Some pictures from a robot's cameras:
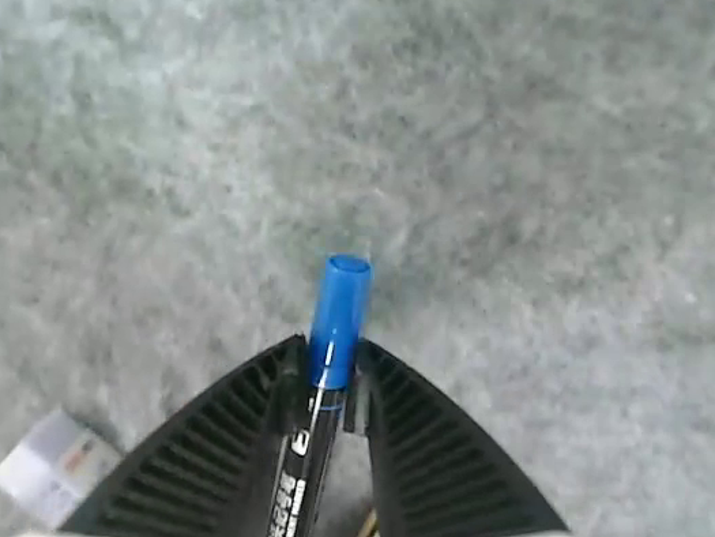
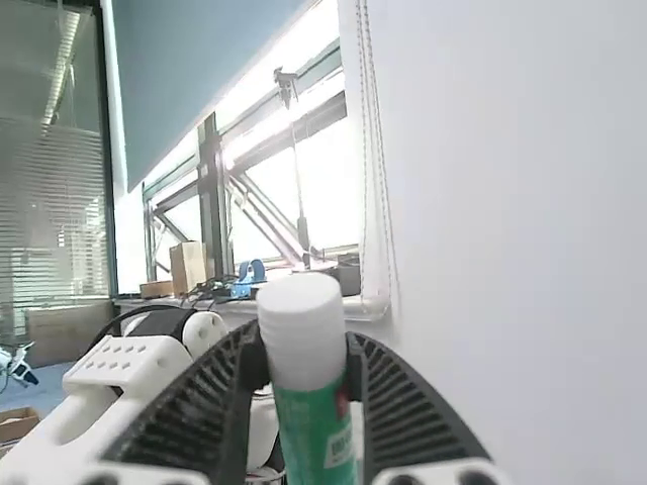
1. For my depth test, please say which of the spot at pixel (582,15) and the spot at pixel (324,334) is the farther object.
The spot at pixel (582,15)
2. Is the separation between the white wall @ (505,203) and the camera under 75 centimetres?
Yep
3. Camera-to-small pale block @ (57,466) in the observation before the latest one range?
14.0 centimetres
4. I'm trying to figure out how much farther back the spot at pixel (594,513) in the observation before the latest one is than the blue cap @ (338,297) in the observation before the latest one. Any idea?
2.8 centimetres
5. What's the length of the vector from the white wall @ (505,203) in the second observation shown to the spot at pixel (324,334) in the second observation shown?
49.7 centimetres
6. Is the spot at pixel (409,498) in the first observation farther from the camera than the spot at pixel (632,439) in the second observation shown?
Nope
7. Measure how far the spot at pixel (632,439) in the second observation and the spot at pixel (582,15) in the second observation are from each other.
43.3 centimetres
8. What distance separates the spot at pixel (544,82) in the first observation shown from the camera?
11.4 centimetres
